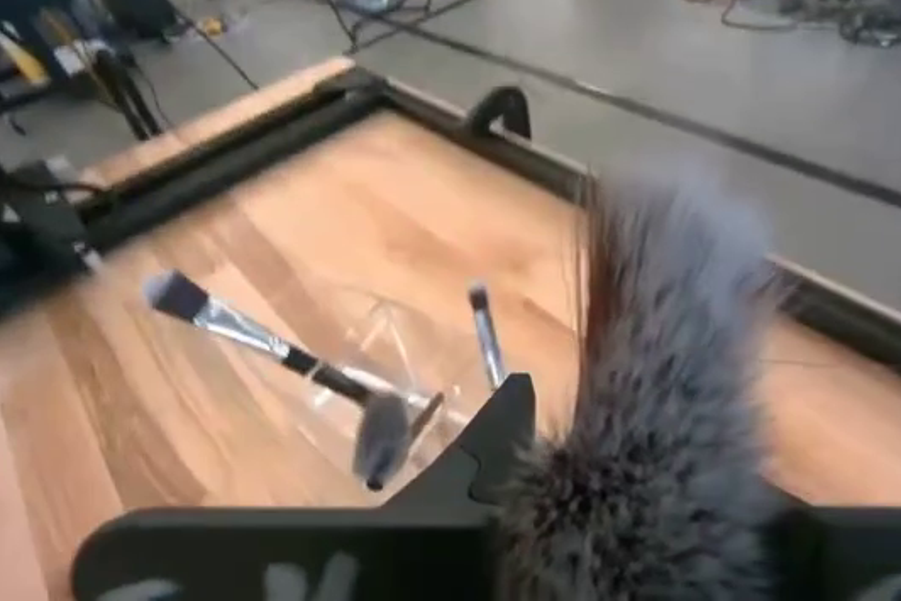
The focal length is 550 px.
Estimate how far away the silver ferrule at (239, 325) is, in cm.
25.7
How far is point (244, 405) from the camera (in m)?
0.342
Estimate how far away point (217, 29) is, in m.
3.199
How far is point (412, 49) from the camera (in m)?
2.762
